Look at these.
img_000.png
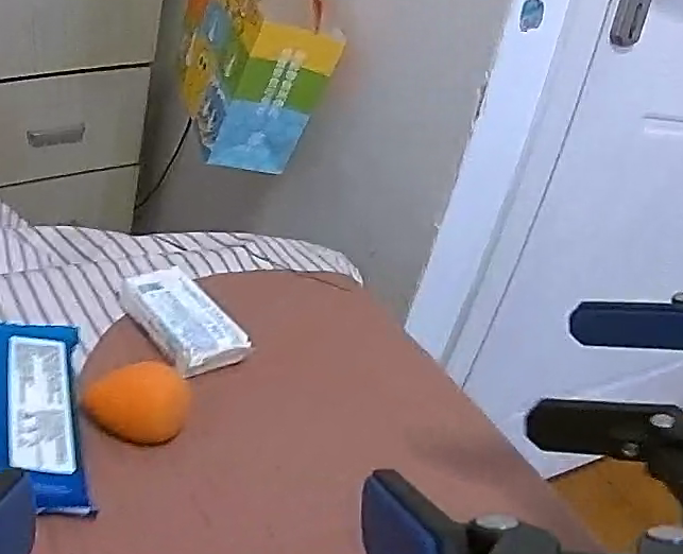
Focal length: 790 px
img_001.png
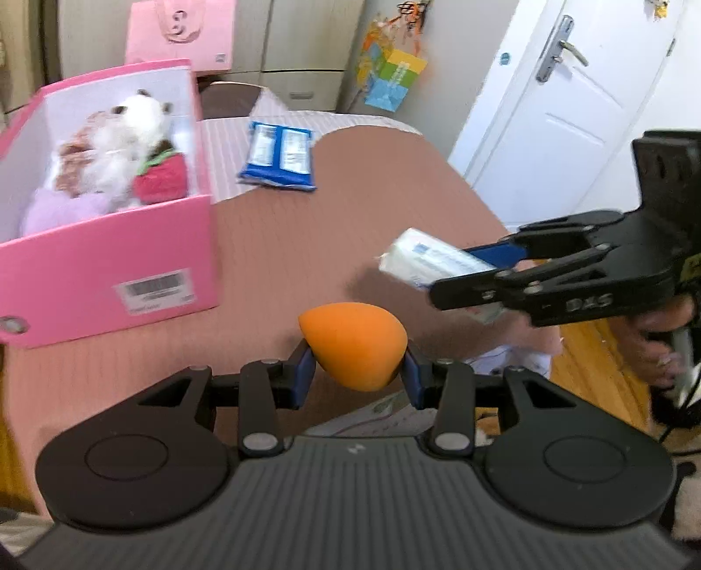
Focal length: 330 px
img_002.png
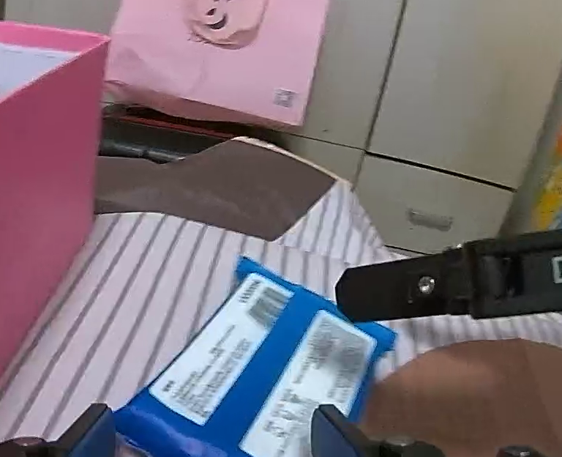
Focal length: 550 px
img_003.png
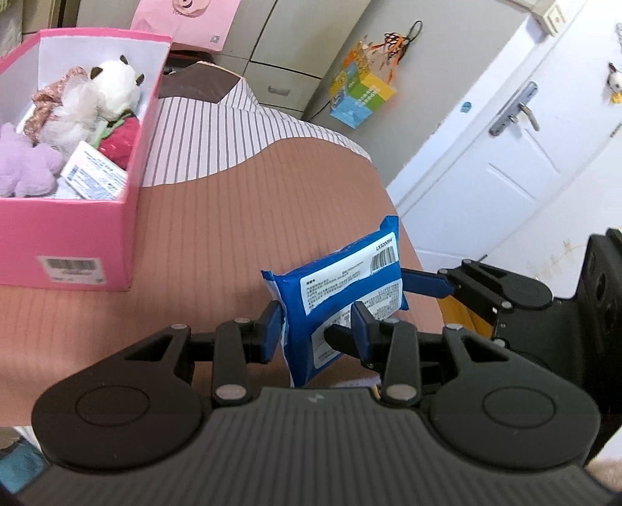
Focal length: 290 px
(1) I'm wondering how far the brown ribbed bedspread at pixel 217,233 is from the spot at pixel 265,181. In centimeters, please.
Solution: 10.8
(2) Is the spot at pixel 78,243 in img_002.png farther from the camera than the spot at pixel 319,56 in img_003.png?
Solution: no
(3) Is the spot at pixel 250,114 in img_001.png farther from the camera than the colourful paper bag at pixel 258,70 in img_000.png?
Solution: no
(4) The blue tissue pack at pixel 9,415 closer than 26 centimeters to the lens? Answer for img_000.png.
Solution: no
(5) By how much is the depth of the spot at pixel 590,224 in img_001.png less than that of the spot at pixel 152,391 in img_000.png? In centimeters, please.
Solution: 19.0
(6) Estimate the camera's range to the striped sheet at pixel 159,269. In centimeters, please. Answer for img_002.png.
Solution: 27.9
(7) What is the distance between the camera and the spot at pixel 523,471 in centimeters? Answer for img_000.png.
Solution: 45.4
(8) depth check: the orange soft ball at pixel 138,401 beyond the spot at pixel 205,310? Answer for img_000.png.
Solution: no
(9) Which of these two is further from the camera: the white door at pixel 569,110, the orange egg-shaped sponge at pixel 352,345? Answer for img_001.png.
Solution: white door
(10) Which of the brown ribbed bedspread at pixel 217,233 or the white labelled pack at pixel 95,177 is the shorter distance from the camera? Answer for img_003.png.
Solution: white labelled pack
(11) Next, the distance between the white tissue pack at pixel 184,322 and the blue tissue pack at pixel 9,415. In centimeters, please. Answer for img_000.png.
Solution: 12.4
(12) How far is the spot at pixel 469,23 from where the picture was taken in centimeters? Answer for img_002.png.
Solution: 90.5
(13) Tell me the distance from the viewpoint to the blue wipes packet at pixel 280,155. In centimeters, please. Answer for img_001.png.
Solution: 35.7
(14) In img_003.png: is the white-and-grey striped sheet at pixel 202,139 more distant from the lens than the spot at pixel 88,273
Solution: yes
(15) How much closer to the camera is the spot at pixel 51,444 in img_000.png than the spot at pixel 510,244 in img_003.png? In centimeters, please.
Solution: 93.9
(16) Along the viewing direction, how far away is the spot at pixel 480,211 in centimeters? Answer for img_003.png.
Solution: 103.8
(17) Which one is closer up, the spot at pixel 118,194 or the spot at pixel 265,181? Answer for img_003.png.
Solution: spot at pixel 118,194
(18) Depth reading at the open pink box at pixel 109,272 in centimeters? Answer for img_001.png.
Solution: 15.3
